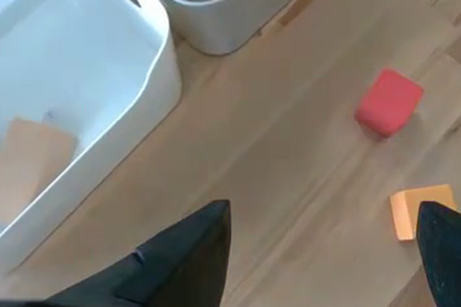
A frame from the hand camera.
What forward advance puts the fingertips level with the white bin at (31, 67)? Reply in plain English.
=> Along the tool axis, the white bin at (31, 67) sits beyond the tool tip by 0.191m.
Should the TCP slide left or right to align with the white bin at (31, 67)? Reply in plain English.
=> Compared with the jaws, the white bin at (31, 67) is off to the left.
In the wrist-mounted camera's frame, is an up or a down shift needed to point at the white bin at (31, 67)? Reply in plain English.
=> To aim directly at the white bin at (31, 67), the end effector must shift, in its own camera frame, up.
